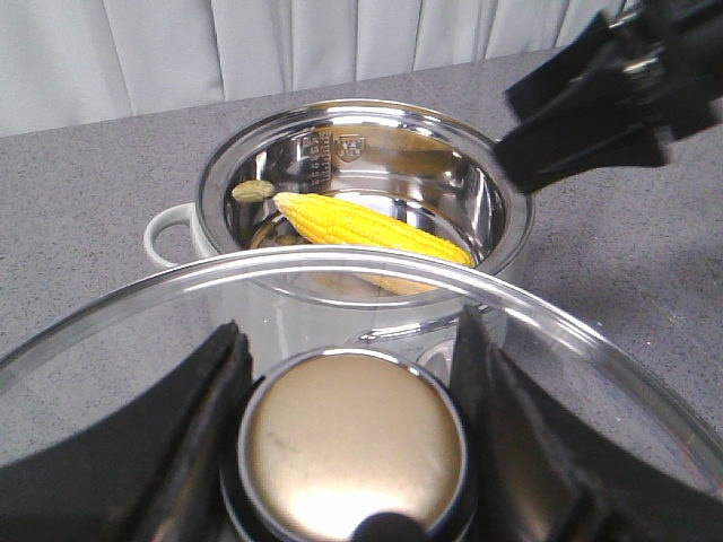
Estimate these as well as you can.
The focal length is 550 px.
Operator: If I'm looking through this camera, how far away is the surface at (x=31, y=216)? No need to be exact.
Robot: Depth: 56 centimetres.
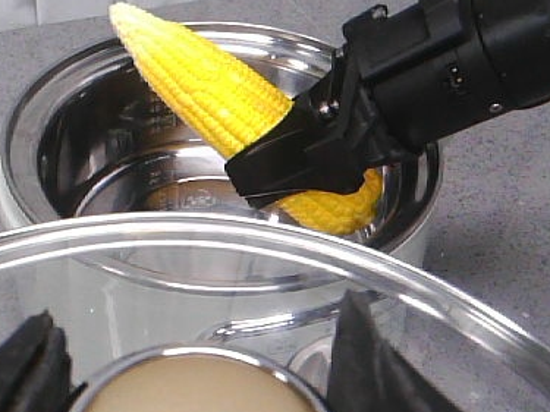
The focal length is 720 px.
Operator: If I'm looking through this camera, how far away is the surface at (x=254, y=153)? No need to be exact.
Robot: Depth: 37 centimetres.
